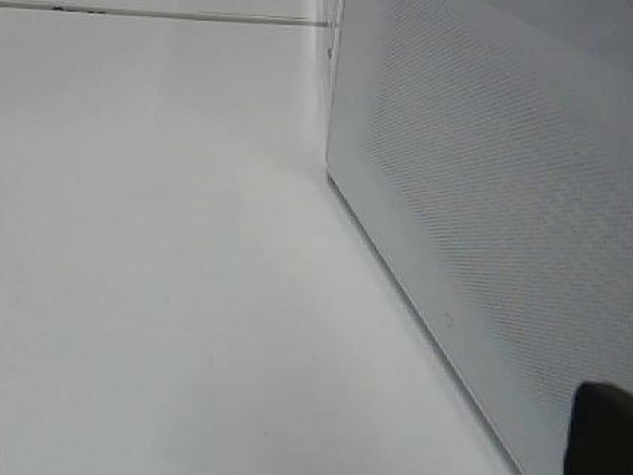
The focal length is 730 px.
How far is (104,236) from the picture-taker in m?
0.47

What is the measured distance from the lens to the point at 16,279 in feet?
1.46

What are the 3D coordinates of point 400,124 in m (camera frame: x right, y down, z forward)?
(0.047, -0.063, 0.413)

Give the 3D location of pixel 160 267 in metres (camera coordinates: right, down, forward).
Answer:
(-0.099, 0.019, 0.457)

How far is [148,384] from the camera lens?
39.4 centimetres

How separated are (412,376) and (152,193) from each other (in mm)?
223

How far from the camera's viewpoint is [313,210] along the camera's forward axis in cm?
50.0

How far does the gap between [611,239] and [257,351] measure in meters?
0.21

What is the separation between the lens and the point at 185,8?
2.272ft

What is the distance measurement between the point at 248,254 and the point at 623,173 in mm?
260

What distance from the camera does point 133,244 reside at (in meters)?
0.47

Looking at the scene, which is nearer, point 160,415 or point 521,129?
point 521,129

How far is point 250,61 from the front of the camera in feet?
2.06

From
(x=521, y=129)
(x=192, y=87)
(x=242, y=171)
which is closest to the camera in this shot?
(x=521, y=129)

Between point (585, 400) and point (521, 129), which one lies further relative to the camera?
point (521, 129)

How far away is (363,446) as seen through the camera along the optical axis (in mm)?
375

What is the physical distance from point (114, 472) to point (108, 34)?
16.72 inches

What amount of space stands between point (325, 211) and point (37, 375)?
0.698ft

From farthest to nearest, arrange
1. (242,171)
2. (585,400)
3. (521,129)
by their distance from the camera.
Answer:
1. (242,171)
2. (521,129)
3. (585,400)

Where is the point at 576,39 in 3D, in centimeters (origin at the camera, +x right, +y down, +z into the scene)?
(9.1, -7.0, 26.3)

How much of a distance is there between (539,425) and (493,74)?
16.4cm

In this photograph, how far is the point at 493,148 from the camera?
0.33m

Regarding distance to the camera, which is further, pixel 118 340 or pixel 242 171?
pixel 242 171
